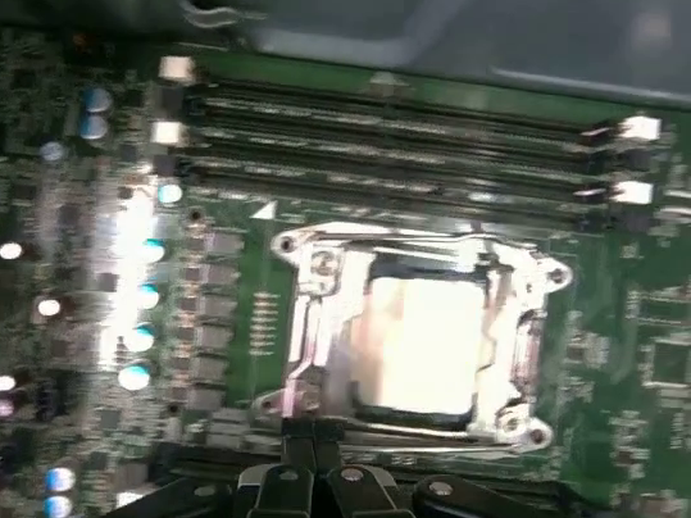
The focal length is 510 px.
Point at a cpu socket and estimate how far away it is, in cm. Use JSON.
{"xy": [416, 335], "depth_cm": 16.9}
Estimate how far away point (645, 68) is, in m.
0.154
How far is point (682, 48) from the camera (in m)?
0.138
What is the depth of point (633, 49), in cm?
14.3
